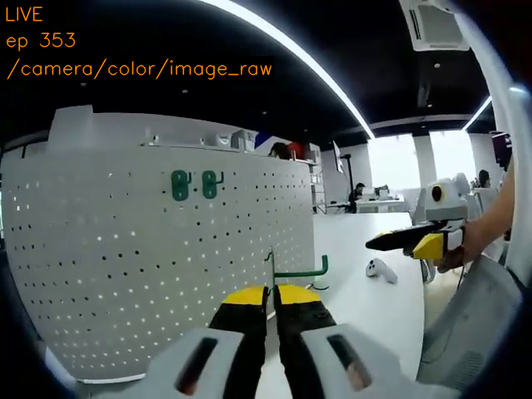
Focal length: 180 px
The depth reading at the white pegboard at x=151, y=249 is nineteen centimetres.
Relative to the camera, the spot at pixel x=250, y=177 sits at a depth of thirty-three centimetres.
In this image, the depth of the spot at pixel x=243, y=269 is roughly thirty-one centimetres.
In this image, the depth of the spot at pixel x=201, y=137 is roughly two hundred fifty-nine centimetres.
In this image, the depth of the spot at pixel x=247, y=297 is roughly nine centimetres.
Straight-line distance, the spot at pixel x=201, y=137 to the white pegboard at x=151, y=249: two hundred eighty centimetres.
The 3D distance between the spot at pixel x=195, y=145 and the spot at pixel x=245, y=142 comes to eighty-three centimetres.
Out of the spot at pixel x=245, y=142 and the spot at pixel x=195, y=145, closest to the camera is the spot at pixel x=195, y=145.
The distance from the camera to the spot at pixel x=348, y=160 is two hundred six centimetres.
